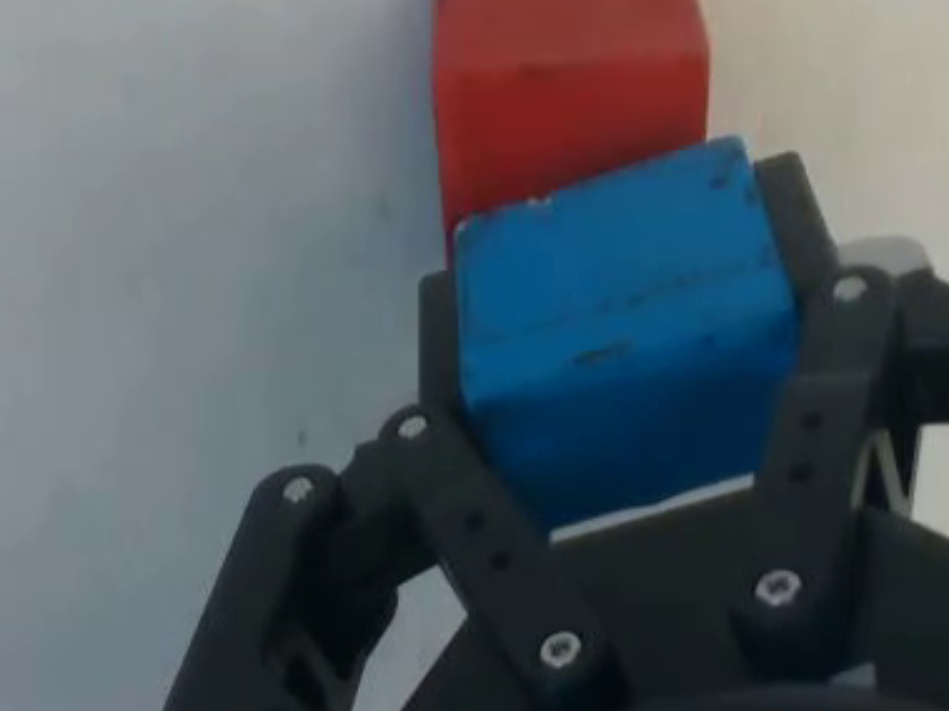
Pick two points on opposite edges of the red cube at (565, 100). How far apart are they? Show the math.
Real size ≈ 4.8 cm
Edges: (435, 109), (707, 91)
Apparent size = √((707 - 435)² + (109 - 91)²) = 273 px
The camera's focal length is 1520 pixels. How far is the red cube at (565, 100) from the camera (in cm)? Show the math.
Distance from the camera = focal length × real size / apparent size = 1520 × 4.8 / 273 = 26.7 cm
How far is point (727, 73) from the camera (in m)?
0.32
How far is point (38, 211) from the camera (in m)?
0.34
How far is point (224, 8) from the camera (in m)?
0.31
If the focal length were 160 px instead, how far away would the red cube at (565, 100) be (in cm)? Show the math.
Distance from the camera = focal length × real size / apparent size = 160 × 4.8 / 273 = 2.8 cm
